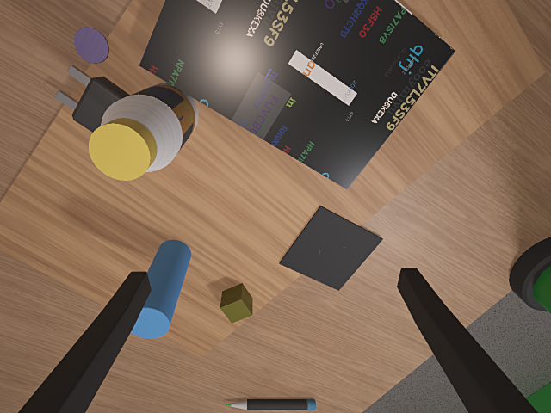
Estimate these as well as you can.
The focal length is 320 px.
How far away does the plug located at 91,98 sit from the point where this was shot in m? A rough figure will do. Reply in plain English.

It's roughly 0.23 meters from the lens.

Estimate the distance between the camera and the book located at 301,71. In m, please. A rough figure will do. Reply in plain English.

The depth is 0.23 meters.

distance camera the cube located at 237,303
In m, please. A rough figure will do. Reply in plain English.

0.32 meters or so.

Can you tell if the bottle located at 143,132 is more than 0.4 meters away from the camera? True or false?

False.

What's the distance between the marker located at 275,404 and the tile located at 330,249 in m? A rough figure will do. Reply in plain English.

Somewhere around 0.25 meters.

